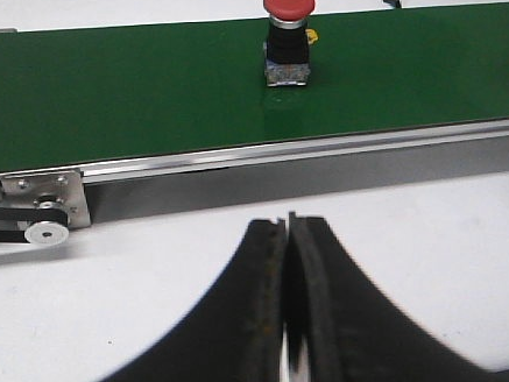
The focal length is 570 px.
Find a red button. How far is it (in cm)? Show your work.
Pixel: (289, 4)
Endpoints: (263, 3), (315, 3)
Span in pixels = 315 - 263 = 52 px
Real span ≈ 3.7 cm
Distance from the camera = focal length * real span / span in pixels = 570 * 3.7 / 52 = 40.6 cm
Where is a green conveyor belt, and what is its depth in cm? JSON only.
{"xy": [1, 103], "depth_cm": 41.9}
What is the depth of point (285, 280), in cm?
10.9
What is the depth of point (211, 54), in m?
0.474
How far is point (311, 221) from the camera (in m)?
0.117
